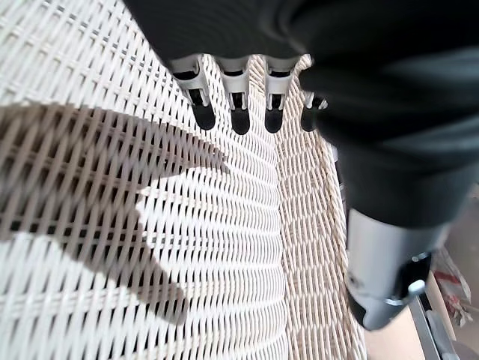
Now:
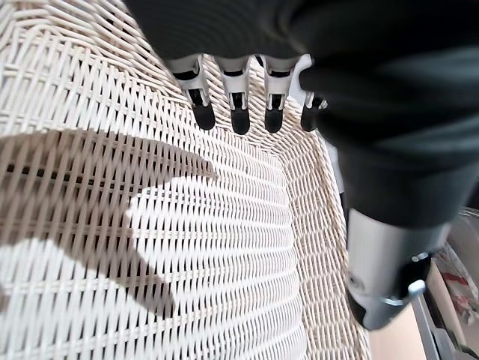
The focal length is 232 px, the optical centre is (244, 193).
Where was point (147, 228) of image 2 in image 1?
[88, 67]
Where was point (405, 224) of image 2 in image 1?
on the gripper
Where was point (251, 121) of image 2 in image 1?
hidden
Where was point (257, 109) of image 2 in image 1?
hidden
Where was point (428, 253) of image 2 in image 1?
on the gripper
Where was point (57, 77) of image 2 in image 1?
out of view
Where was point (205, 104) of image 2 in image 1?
on the gripper
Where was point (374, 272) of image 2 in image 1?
on the gripper
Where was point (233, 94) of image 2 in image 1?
on the gripper
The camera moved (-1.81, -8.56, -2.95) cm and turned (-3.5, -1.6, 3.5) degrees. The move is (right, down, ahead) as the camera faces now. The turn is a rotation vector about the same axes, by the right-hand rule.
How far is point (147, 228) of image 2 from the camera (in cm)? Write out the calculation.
Match in image 1: (88, 67)
Lens distortion: small
Corrected for the turn = (88, 67) rotated by (3.5, 1.6, -3.5) degrees = (84, 61)
Shift in y = 61 - 228 = -167 px
Pixels from centre = 61 - 193 = -132 px
Depth = (focal length * move down - pixels from centre * move ahead) / shift = (232 * (-8.56) - (-132) * (-2.95)) / (-167) = (-1985.92 - 389.4) / (-167) = -2375.32 / (-167) = 14.2 cm
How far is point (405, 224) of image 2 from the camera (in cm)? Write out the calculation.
Match in image 1: it moves with the camera, so can't triangulate
Depth ~ 6.0 cm
